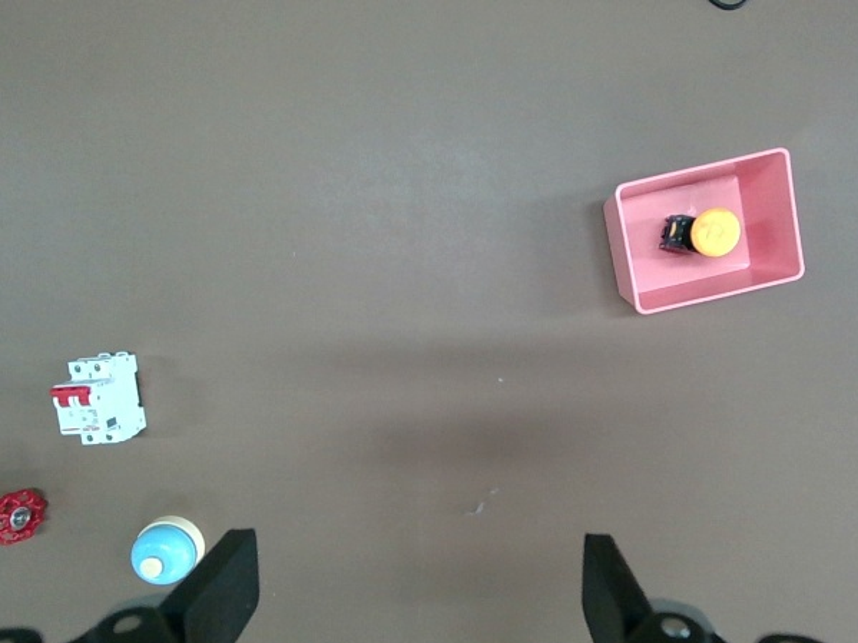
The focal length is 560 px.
In the image from the wrist camera, what shift lines the gripper up on the yellow button @ [714, 229]? Roughly is fine. Don't use digits.
Answer:
Right by twenty-two centimetres and up by twelve centimetres
Along the approach direction, how far must the gripper still advance to reach the yellow button @ [714, 229]? Roughly is fine. Don't use digits.
Answer:
Twenty-nine centimetres
